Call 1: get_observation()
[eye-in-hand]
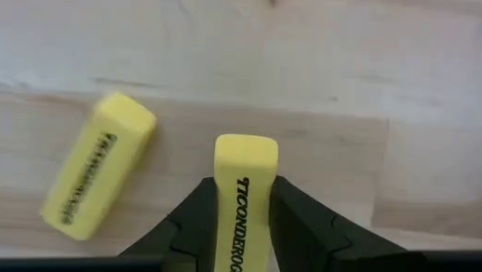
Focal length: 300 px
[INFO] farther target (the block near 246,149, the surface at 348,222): block near 246,149
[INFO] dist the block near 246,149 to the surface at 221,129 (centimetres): 3
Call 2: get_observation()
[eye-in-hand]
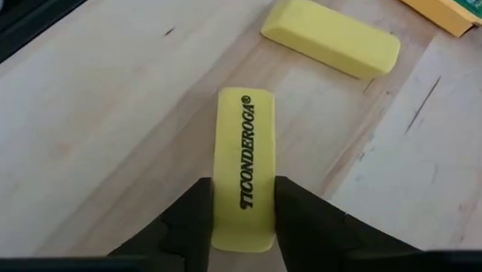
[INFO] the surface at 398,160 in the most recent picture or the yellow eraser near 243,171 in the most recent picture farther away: surface at 398,160 in the most recent picture
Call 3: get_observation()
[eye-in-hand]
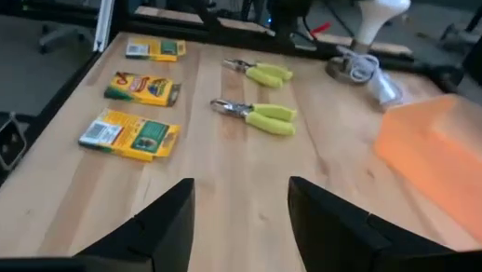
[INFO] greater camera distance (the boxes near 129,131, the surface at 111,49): surface at 111,49
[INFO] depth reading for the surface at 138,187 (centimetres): 34
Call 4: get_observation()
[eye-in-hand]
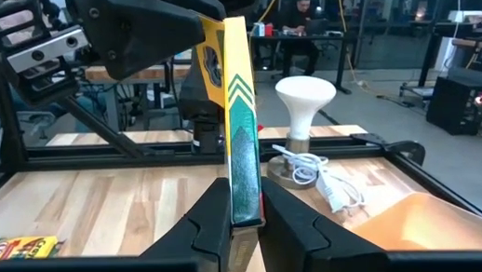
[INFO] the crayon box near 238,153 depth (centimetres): 10
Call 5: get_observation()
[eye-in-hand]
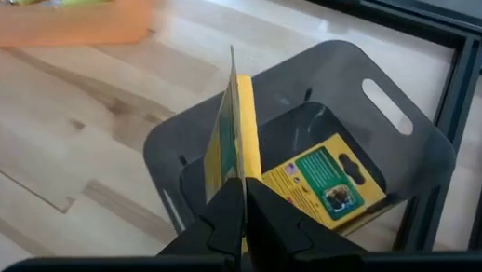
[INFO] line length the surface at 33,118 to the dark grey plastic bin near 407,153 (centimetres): 37
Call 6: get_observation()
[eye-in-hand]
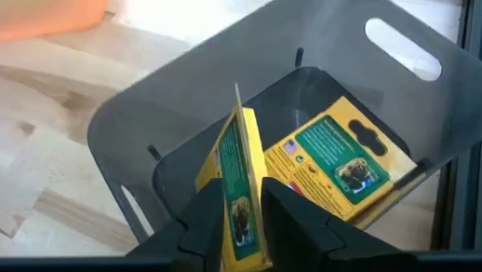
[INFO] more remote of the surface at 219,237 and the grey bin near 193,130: grey bin near 193,130
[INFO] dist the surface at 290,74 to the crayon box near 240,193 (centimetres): 17
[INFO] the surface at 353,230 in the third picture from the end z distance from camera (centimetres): 32
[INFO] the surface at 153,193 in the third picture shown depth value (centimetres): 34
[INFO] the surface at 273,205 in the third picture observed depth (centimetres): 36
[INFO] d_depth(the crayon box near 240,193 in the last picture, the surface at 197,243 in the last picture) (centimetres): 6
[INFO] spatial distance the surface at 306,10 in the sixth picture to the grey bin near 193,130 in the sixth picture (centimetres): 12
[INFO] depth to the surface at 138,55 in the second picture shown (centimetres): 13
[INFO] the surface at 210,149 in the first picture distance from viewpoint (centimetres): 12
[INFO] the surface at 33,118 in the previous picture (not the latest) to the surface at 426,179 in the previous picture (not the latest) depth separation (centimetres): 10
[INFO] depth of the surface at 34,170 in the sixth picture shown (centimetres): 24
